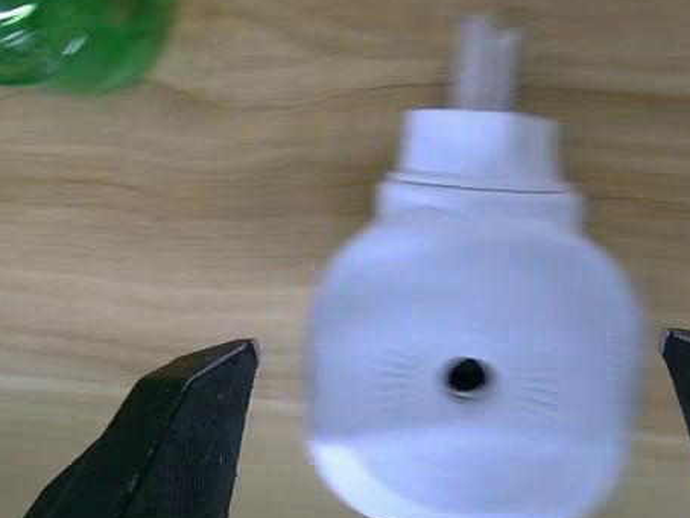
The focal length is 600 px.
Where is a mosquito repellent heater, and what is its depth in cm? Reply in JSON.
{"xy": [471, 371], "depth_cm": 9.8}
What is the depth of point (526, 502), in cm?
9.8
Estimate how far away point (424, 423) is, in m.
0.098
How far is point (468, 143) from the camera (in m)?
0.110
